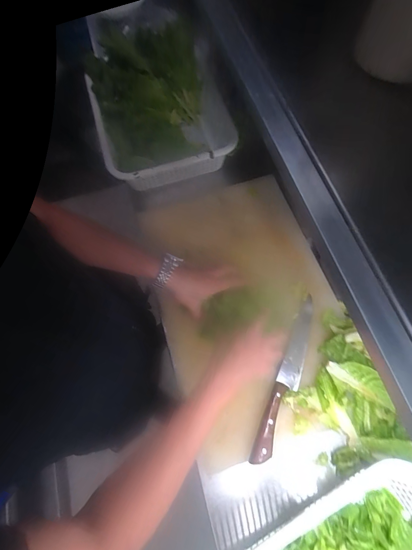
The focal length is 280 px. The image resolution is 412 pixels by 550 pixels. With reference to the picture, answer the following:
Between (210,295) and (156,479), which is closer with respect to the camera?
(156,479)

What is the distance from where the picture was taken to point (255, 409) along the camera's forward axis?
0.50 meters

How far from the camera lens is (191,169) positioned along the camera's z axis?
26.05 inches

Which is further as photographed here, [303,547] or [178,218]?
[178,218]

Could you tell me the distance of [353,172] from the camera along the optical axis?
16.80 inches

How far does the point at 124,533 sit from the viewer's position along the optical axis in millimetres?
289

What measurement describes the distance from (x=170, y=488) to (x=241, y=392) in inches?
8.61

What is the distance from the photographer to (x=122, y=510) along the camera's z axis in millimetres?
302

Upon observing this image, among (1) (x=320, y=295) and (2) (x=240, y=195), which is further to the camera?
(2) (x=240, y=195)

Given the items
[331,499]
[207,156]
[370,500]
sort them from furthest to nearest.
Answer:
1. [207,156]
2. [370,500]
3. [331,499]

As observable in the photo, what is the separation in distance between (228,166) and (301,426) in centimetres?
65.3

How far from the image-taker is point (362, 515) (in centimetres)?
44.7

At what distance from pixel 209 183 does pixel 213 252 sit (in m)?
0.20

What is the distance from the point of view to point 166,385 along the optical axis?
0.55 m

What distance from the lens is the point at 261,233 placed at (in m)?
0.65

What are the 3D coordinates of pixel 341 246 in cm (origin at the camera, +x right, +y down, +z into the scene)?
(10.2, -2.2, 21.0)

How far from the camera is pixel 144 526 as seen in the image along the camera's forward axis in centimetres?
29.8

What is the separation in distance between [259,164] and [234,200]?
11.7 centimetres

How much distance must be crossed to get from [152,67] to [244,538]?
102.7cm

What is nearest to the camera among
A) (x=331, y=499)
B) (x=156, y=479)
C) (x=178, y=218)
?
(x=156, y=479)

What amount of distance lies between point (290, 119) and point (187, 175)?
0.46 metres

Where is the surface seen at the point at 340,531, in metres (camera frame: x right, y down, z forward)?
(0.209, 0.399, 0.433)

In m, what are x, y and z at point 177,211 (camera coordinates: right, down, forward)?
(-0.071, -0.156, 0.687)
